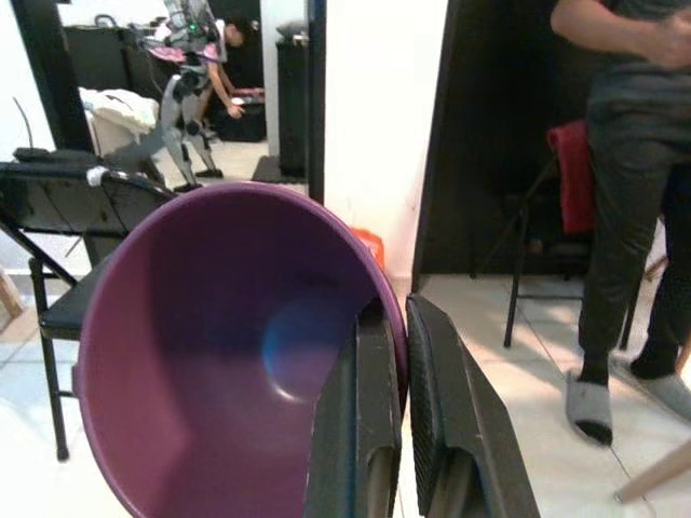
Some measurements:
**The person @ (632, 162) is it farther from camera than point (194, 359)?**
Yes

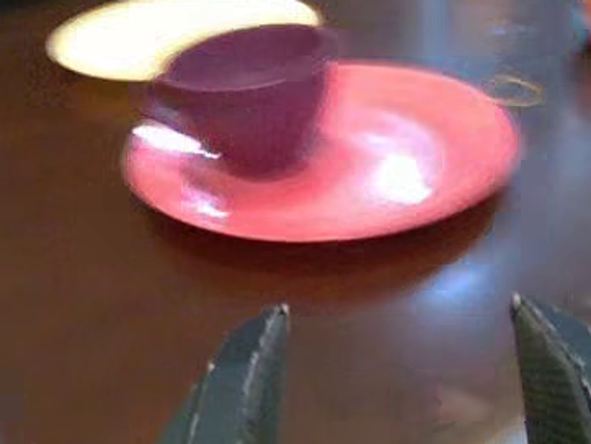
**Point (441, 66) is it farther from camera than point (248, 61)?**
Yes

